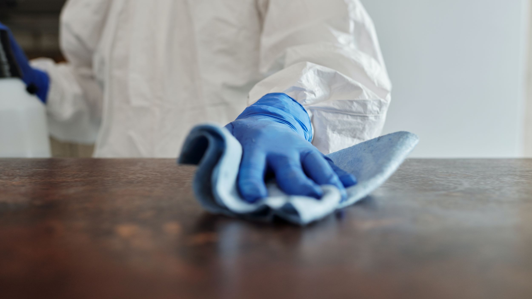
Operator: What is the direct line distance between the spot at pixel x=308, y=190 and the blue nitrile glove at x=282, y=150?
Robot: 0.103 m
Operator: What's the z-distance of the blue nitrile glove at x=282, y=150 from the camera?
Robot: 0.647 m
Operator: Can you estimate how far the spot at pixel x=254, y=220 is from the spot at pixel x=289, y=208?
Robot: 0.054 m
